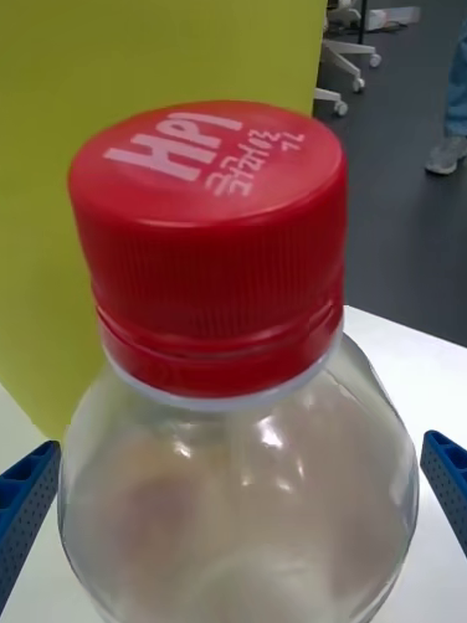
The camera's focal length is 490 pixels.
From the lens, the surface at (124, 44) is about 4 in away.
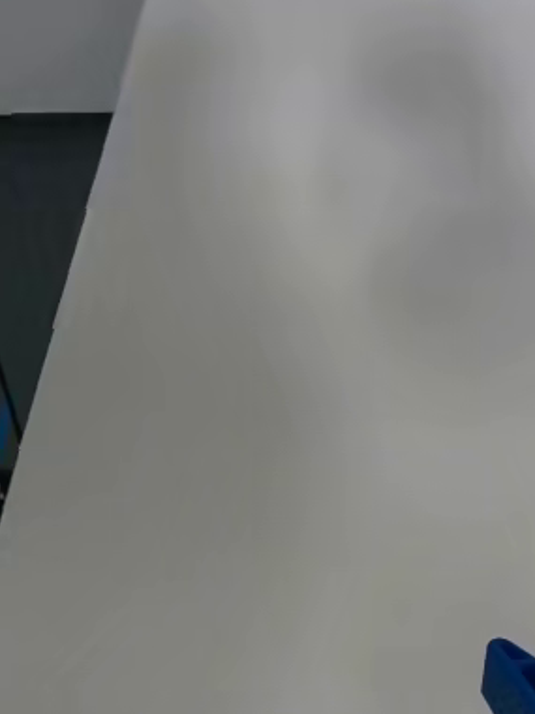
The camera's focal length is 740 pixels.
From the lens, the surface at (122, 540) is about 17 in away.
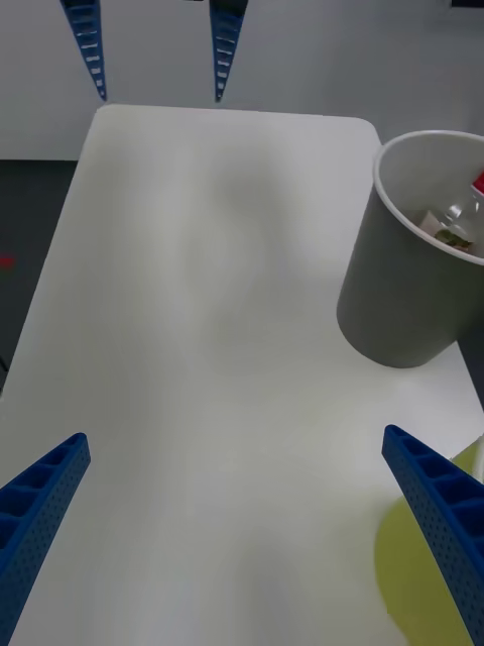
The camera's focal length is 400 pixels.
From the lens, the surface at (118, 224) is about 25 in away.
